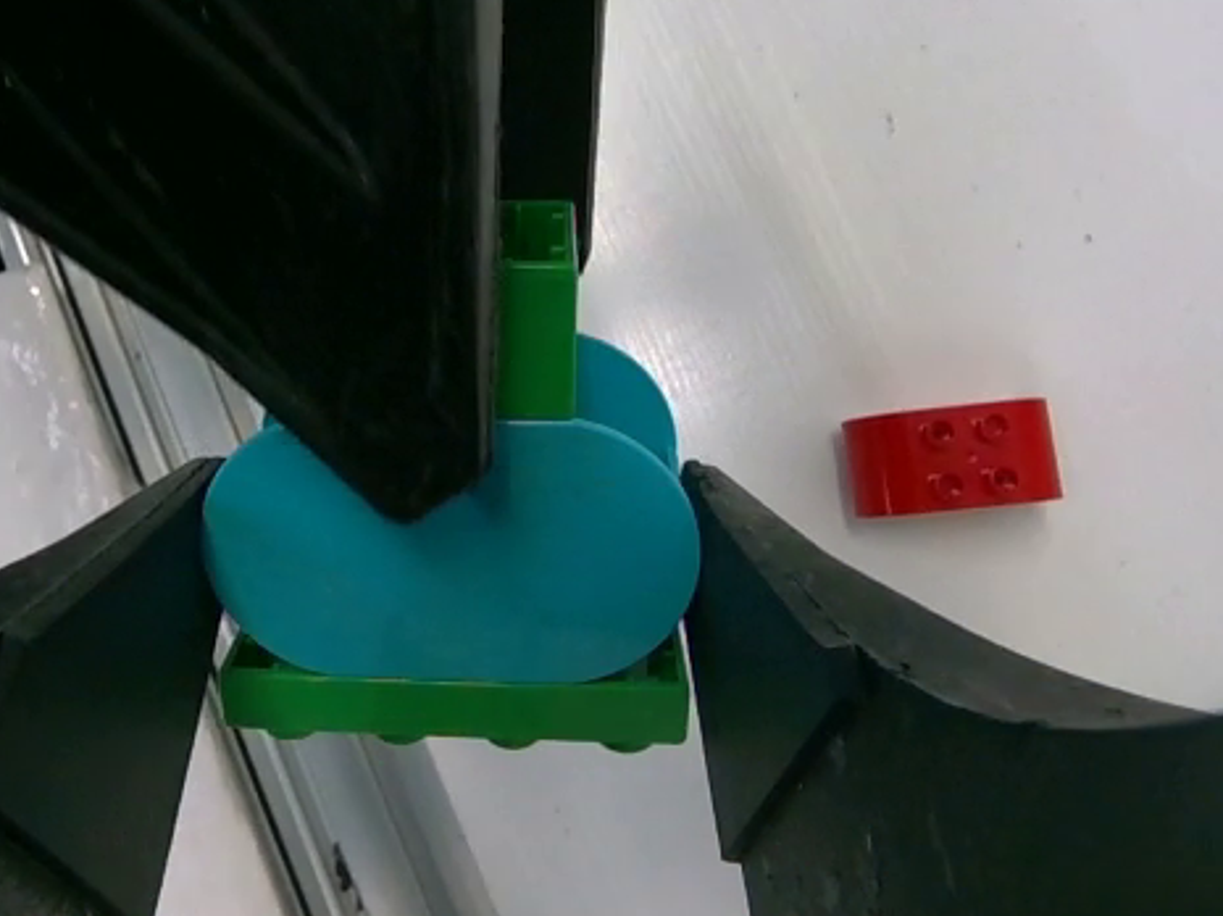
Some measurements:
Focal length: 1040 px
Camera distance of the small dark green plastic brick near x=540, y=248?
roughly 13.7 cm

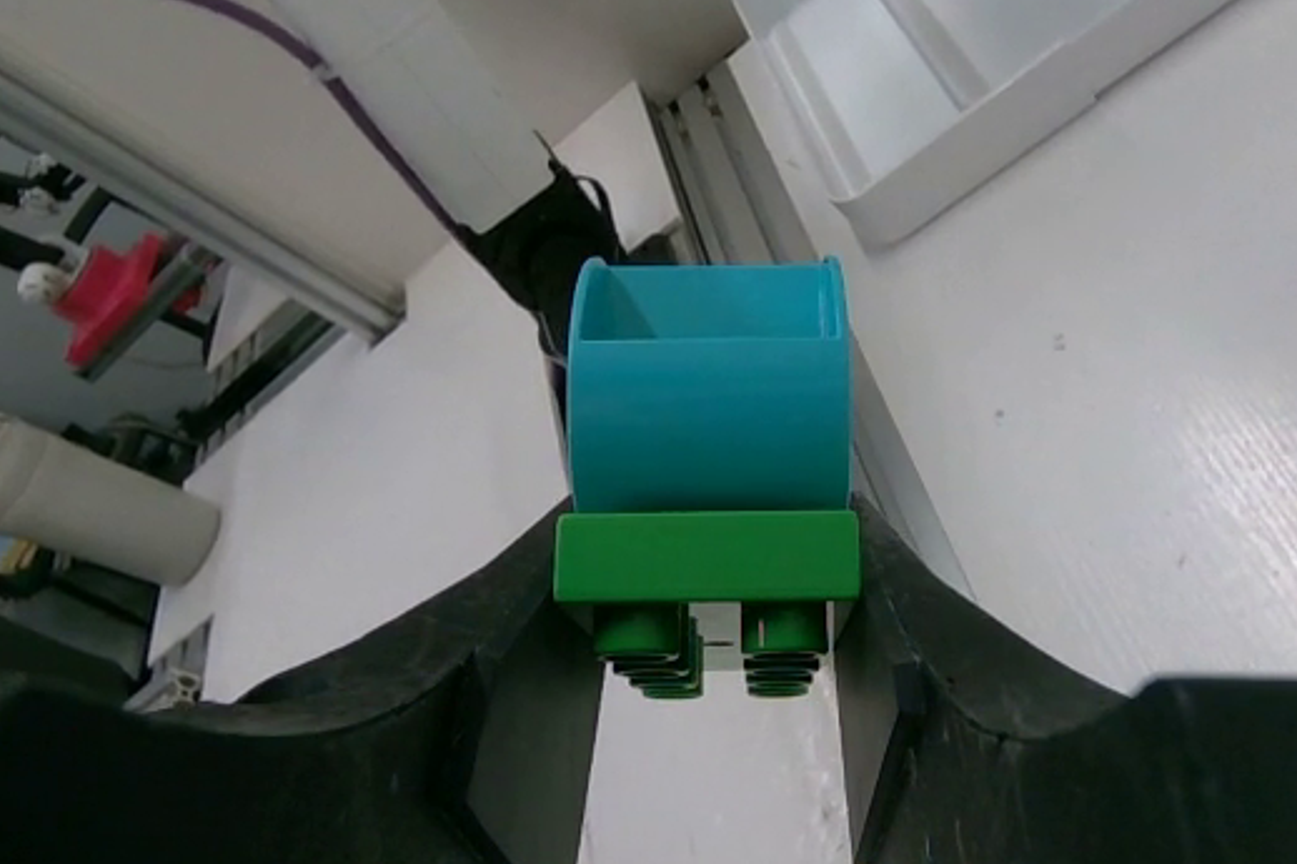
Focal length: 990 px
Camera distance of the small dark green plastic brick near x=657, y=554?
roughly 10.2 cm

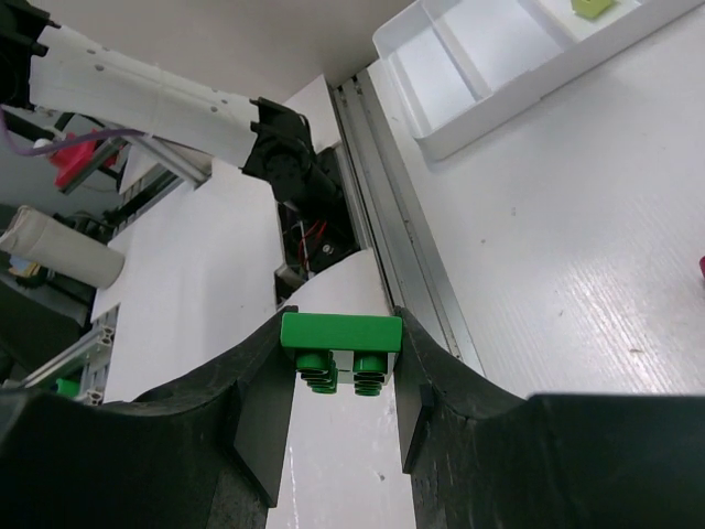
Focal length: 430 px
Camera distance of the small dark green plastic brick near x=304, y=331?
roughly 11.3 cm

